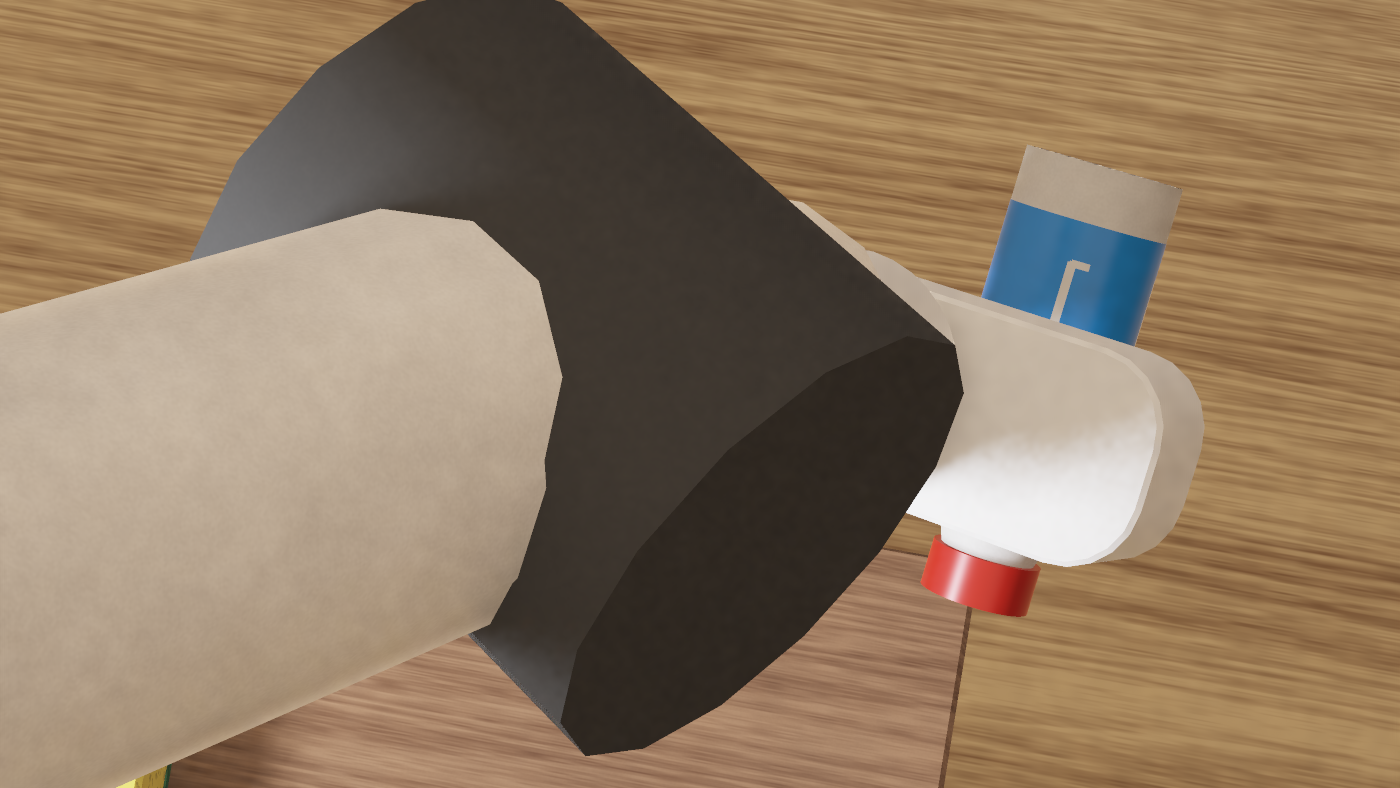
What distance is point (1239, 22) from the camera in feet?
7.01

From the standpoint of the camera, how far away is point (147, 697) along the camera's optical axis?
38.9 cm

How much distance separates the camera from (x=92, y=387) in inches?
15.38

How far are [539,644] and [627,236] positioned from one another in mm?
70

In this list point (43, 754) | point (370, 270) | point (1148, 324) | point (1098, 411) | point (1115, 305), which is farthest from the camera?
point (1148, 324)

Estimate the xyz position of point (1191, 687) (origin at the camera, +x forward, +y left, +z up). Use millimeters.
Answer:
(1824, -334, -200)

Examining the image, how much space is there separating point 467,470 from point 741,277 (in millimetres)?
59

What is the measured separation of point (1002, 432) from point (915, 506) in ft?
0.09

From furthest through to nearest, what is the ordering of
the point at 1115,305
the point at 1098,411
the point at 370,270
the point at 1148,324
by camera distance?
the point at 1148,324 → the point at 1115,305 → the point at 1098,411 → the point at 370,270

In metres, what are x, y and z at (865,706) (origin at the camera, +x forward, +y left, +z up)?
(0.939, -0.058, -0.109)

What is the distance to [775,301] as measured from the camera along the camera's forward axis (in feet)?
1.47

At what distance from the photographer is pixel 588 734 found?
18.53 inches

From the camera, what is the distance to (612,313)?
44.4 centimetres

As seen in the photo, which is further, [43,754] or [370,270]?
[370,270]

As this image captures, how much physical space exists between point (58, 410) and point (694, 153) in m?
0.13

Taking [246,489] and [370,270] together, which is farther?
[370,270]

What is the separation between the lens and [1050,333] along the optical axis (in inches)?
22.93

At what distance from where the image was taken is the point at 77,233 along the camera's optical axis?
6.609ft

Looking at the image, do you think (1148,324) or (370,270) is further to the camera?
(1148,324)

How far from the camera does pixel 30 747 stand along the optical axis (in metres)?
0.38

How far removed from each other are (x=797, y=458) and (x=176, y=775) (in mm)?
521

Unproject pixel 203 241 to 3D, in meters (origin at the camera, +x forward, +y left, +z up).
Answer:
(0.479, 0.089, 0.027)
